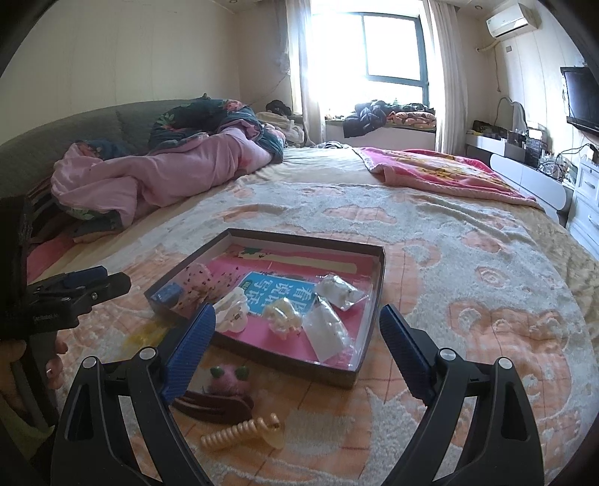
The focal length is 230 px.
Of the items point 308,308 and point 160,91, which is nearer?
point 308,308

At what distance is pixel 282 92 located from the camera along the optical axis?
7.714 ft

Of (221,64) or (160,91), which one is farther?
(221,64)

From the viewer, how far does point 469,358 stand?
184 mm

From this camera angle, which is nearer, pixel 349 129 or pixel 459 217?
pixel 459 217

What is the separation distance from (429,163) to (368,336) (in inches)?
45.56

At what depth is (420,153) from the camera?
138.3 cm

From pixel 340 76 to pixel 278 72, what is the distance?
94.8 centimetres

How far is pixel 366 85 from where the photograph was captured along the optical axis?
2.576 metres

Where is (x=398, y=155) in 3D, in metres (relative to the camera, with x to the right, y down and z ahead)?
(0.604, -0.539, 1.199)

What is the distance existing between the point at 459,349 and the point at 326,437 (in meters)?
0.181

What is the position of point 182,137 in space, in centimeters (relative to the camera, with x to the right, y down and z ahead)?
(-61.2, -58.3, 102.2)

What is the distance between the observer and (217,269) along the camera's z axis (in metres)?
0.387

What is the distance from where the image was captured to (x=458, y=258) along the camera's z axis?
1.171 ft

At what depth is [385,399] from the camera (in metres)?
0.169

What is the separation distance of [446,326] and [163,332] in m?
0.370

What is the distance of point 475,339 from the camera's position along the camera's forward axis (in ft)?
0.676

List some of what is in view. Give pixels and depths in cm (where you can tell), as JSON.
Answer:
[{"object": "gold spiral hair tie", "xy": [239, 429]}, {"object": "shallow dark box", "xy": [373, 299]}, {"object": "pink pom", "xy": [228, 381], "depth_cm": 17.7}]
